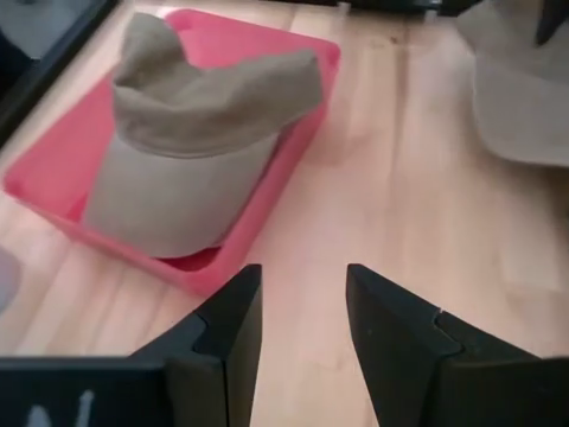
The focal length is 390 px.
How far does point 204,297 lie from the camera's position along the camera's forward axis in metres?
0.298

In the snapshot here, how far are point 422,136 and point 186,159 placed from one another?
23.7cm

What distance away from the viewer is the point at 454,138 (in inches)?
15.14

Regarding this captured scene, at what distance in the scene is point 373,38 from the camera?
47.6cm

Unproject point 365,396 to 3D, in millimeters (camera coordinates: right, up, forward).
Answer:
(55, -124, 259)

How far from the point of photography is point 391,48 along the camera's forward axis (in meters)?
0.465

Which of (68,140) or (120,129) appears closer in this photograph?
(120,129)

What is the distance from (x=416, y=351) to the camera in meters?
0.066

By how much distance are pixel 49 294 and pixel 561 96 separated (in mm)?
470

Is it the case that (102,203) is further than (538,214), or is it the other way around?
(538,214)

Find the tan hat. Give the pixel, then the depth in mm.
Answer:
(552,96), 350 mm

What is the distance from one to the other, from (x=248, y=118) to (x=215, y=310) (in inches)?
8.72

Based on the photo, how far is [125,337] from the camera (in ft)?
0.922

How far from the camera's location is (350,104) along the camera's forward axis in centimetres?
41.2

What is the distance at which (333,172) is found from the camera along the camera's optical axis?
1.192ft

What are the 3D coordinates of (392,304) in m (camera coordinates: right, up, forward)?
(0.022, -0.019, 0.079)

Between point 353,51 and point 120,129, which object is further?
point 353,51

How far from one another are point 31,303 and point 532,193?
17.15 inches
